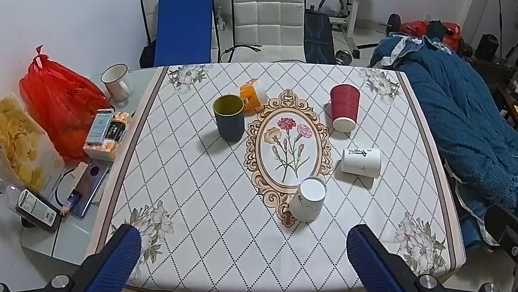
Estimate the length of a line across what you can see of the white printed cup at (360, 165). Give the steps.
Physical size ≈ 6.3 cm
Edge pixels: (360, 148), (360, 176)
Size in the image = 176 − 148 = 28 px
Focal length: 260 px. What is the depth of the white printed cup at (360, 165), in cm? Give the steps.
Depth = focal length × physical size ÷ size in the image = 260 × 6.3 ÷ 28 = 58.5 cm
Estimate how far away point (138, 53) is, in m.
1.29
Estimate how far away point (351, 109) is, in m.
0.63
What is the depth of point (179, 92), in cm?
78.8
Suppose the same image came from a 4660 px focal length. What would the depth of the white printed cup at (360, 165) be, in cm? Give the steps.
Depth = focal length × physical size ÷ size in the image = 4660 × 6.3 ÷ 28 = 1048.5 cm
